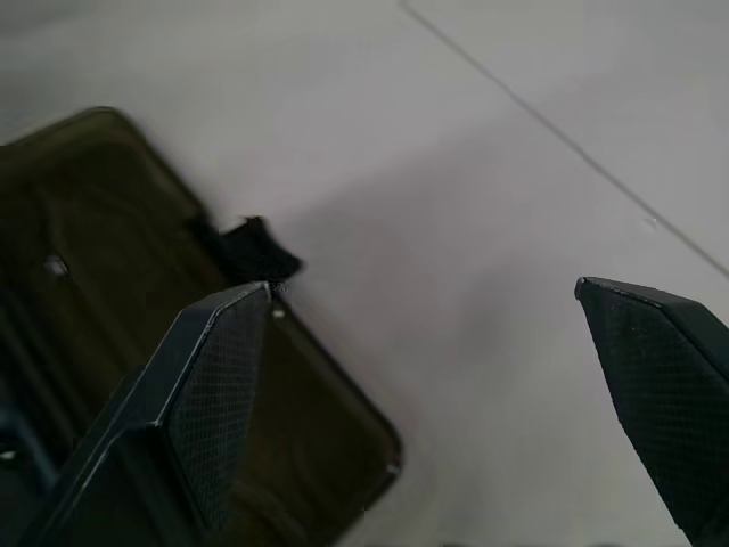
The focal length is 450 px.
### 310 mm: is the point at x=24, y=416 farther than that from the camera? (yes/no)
No

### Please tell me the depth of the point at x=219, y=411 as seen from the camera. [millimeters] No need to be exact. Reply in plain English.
Depth: 71 mm.

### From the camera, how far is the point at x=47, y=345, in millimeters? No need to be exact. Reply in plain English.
Depth: 162 mm.

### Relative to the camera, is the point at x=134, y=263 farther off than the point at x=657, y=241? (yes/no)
No

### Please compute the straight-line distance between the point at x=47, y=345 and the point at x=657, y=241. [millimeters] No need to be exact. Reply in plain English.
My estimate is 264 mm.

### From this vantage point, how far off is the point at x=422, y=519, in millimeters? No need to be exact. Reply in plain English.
Estimated at 137 mm.

